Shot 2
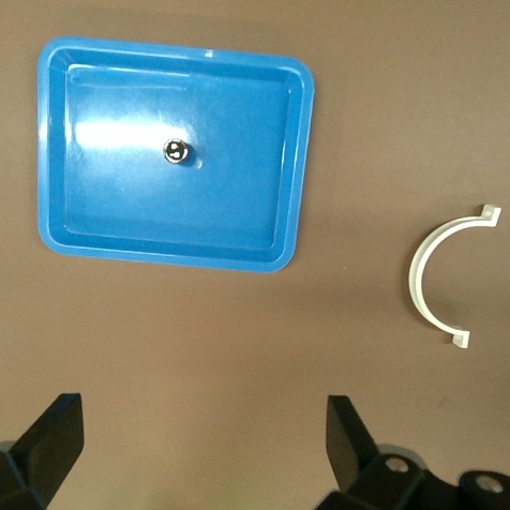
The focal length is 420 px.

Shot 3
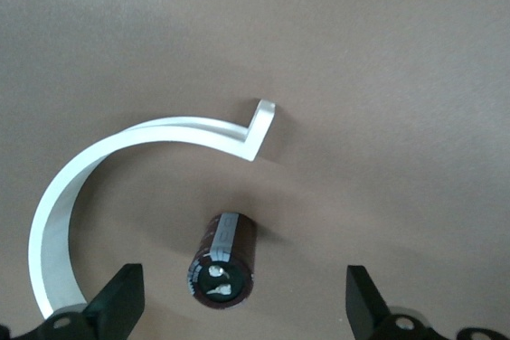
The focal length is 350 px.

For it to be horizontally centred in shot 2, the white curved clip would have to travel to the left.
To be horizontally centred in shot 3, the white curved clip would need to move right.
